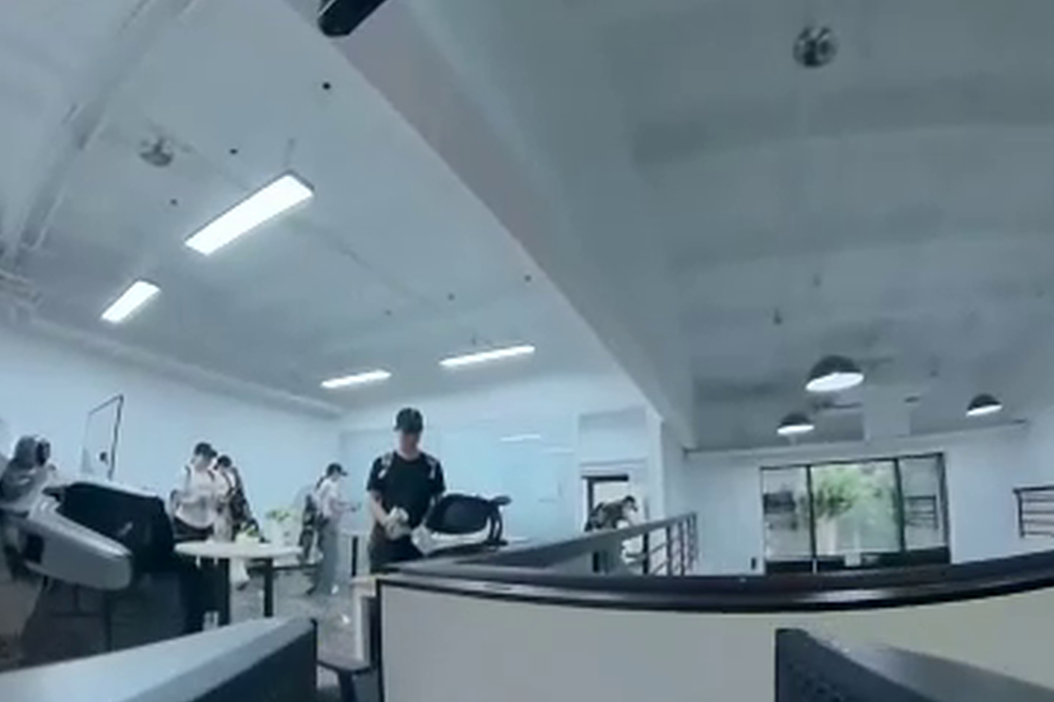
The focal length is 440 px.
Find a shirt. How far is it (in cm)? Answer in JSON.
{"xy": [406, 483], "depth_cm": 273.7}
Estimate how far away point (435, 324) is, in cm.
563.3
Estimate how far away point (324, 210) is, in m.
3.428
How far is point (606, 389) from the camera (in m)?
5.412
